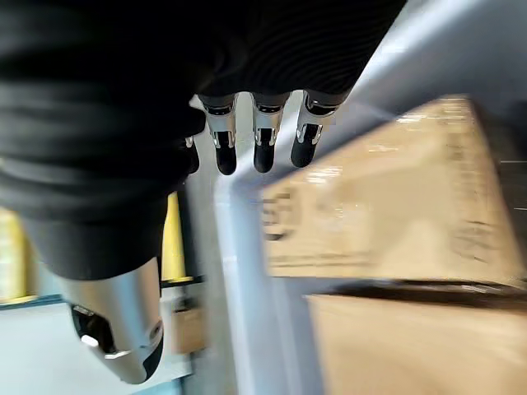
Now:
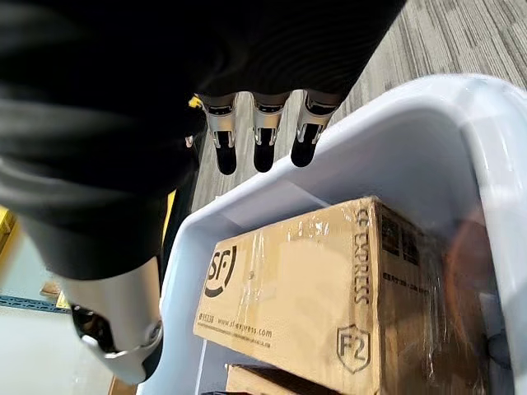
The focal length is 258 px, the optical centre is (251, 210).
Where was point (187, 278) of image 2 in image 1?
[238, 232]
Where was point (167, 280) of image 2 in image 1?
[220, 238]
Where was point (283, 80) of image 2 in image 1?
on the gripper
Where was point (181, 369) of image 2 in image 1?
[256, 310]
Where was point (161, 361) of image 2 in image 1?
[238, 308]
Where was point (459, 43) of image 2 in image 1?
out of view
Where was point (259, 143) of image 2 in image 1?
on the gripper
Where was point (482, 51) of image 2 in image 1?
out of view
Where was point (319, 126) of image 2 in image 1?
on the gripper
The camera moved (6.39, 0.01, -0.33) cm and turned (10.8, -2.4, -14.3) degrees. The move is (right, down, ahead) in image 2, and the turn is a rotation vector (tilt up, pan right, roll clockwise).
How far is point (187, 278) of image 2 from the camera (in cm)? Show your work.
In image 1: (238, 232)
Lens distortion: small
Without the rotation = (238, 232) rotated by (-10.8, 2.4, 14.3) degrees = (237, 279)
Shift in x = 237 − 187 = 50 px
Pixels from centre = 237 − 251 = -14 px
Depth = (focal length × move right − pixels from centre × move ahead) ÷ shift = (258 × 6.39 − (-14) × (-0.33)) ÷ 50 = (1648.62 − 4.62) ÷ 50 = 1644 ÷ 50 = 32.9 cm
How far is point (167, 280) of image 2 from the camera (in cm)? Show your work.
In image 1: (220, 238)
Lens distortion: small
Without the rotation = (220, 238) rotated by (-10.8, 2.4, 14.3) degrees = (218, 280)
Shift in x = 218 − 167 = 51 px
Pixels from centre = 218 − 251 = -33 px
Depth = (focal length × move right − pixels from centre × move ahead) ÷ shift = (258 × 6.39 − (-33) × (-0.33)) ÷ 51 = (1648.62 − 10.89) ÷ 51 = 1637.73 ÷ 51 = 32.1 cm
